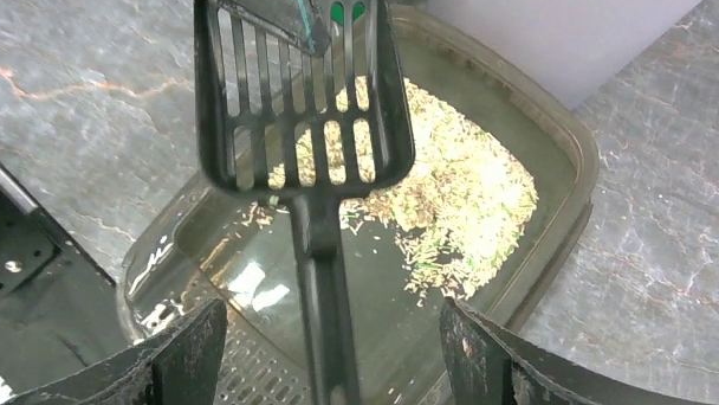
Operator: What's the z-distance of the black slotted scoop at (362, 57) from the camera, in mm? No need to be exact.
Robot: Approximately 248 millimetres
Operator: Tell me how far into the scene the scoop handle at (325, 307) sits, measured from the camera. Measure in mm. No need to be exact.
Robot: Approximately 195 millimetres
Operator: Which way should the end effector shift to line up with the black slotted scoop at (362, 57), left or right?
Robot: Right
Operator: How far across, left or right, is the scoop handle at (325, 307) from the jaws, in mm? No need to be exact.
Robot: 3 millimetres left
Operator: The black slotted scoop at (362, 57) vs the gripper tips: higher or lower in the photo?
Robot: Higher
